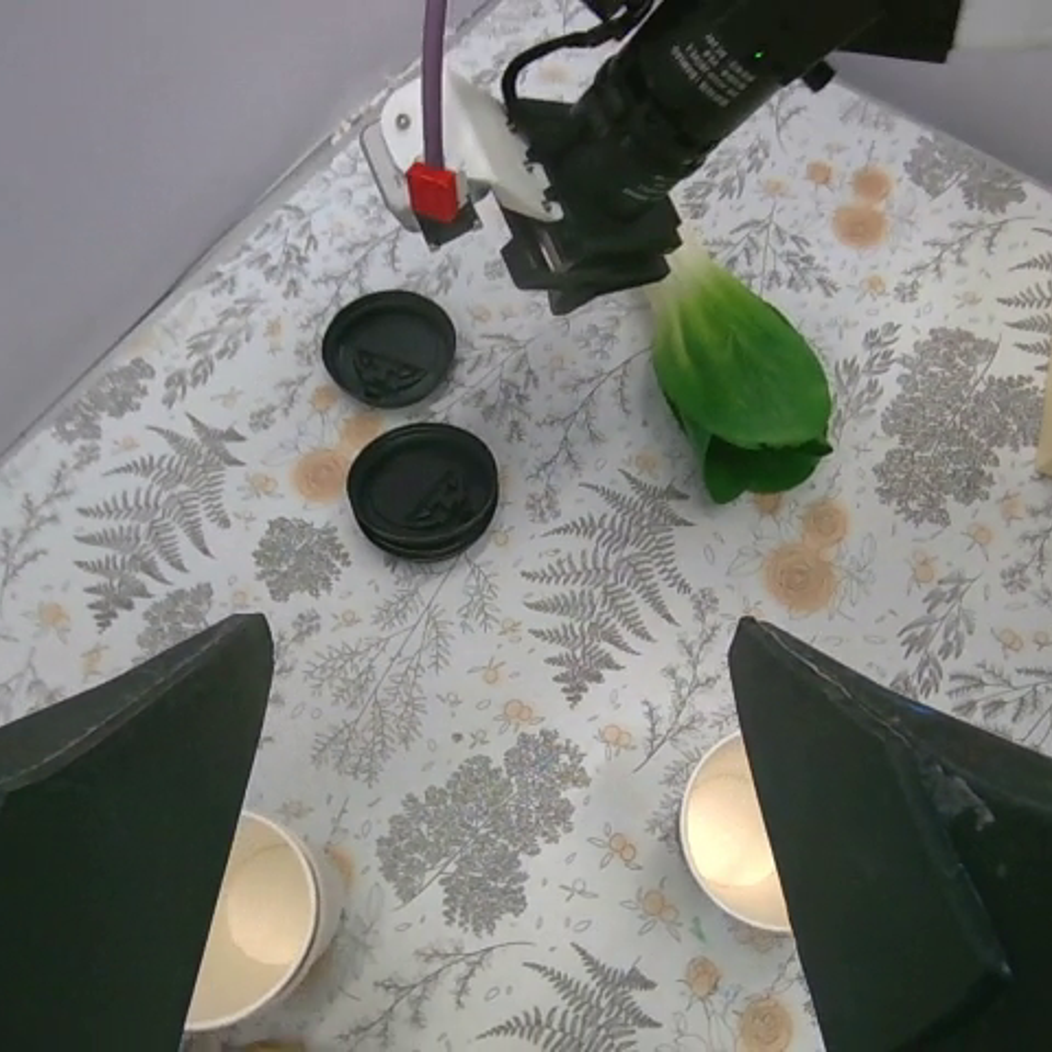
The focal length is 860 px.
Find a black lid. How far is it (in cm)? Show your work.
Location: (386, 345)
Edges: (323, 350), (452, 350)
Apparent size = 452 - 323 = 129 px
Physical size: about 8.9 cm
Distance from the camera = focal length * physical size / apparent size = 860 * 8.9 / 129 = 59.3 cm
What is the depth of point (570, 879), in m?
0.480
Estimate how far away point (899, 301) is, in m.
0.605
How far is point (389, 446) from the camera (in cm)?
55.0
